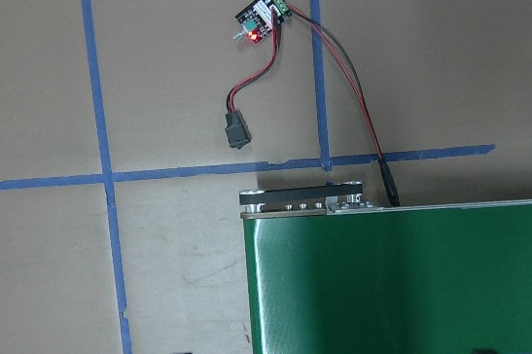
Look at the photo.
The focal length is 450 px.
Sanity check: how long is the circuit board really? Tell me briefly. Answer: The actual length of the circuit board is close to 5.1 cm.
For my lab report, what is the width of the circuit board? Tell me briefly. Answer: The width of the circuit board is 3.3 cm.
